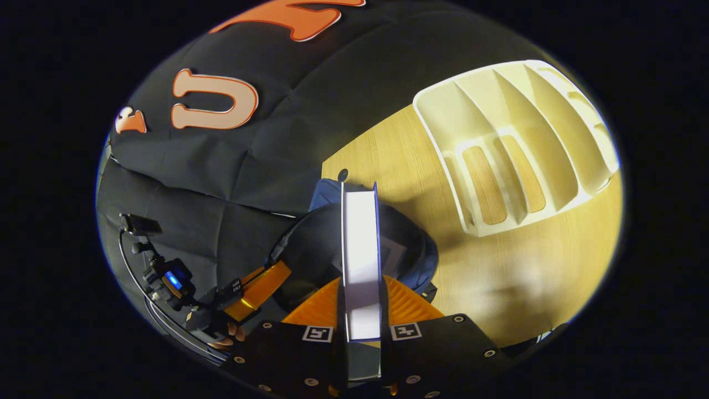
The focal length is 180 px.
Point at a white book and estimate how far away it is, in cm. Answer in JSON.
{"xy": [360, 215], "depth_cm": 16.5}
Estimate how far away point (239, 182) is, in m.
0.61
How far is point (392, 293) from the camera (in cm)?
10.9
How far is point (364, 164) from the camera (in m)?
0.57
